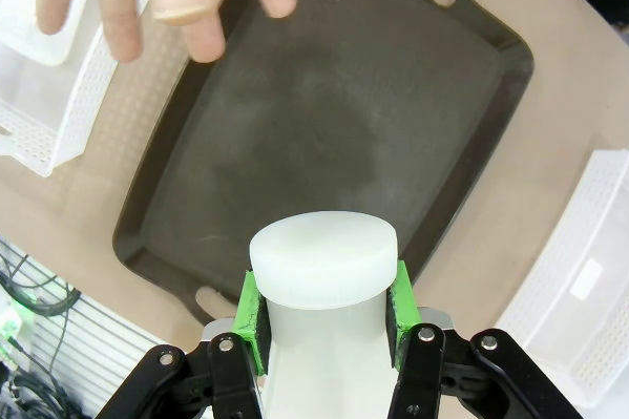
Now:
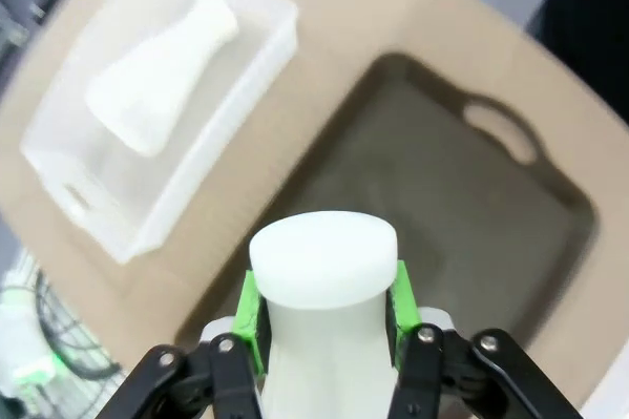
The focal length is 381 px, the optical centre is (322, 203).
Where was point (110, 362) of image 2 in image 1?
[67, 290]
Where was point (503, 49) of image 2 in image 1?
out of view
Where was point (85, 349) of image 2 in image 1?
[42, 285]
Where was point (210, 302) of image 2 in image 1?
[139, 195]
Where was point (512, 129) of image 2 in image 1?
out of view
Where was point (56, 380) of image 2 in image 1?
[24, 328]
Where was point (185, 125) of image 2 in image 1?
[86, 24]
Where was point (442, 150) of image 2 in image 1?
out of view
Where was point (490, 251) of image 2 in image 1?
[418, 96]
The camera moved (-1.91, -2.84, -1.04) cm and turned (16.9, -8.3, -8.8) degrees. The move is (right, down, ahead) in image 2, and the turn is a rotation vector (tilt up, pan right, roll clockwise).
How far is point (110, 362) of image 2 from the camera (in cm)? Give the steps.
Same point in image 1: (67, 290)
Lens distortion: too large to triangulate
Estimated depth ≈ 54.0 cm
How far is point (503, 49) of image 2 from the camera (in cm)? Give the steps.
Same point in image 1: out of view, so can't triangulate
Estimated depth ≈ 36.0 cm
